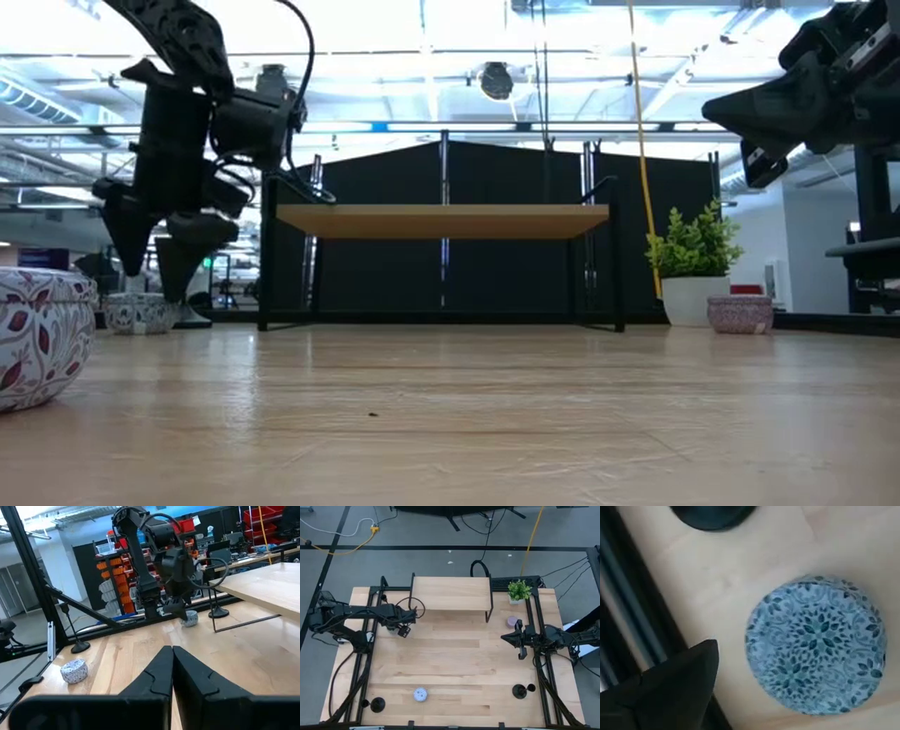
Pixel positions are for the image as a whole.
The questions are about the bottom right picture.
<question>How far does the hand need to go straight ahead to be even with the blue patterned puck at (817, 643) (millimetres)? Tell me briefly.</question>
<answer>12 mm or so.</answer>
